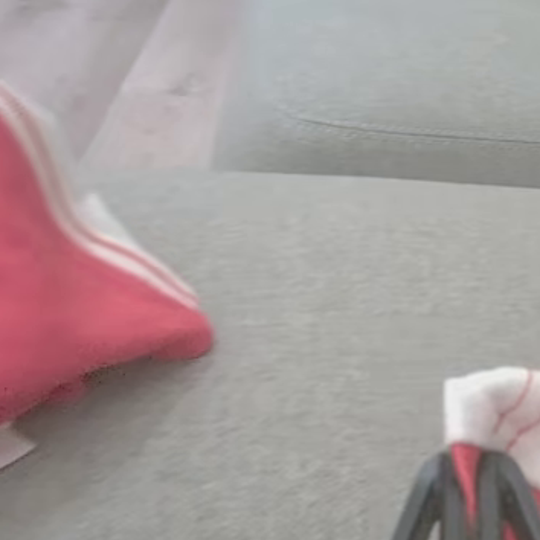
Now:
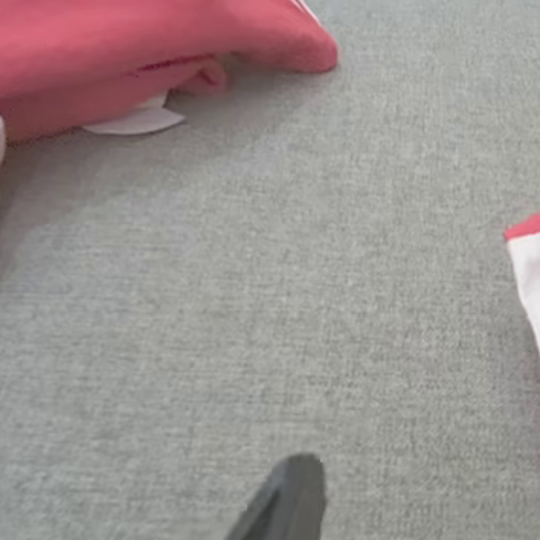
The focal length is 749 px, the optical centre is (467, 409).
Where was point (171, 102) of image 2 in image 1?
[20, 424]
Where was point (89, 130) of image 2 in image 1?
out of view
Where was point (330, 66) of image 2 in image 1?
[205, 350]
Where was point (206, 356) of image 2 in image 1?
out of view
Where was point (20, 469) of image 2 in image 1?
out of view
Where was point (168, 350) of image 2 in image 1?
out of view
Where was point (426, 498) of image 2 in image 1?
out of view
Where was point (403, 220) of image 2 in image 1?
out of view
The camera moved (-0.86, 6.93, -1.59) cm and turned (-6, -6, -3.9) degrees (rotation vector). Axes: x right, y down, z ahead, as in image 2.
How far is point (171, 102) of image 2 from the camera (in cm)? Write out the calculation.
Match in image 1: (20, 424)
Lens distortion: too large to triangulate
Estimated depth ≈ 23.1 cm
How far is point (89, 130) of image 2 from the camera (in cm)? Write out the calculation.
Match in image 1: out of view, so can't triangulate
Estimated depth ≈ 21.5 cm
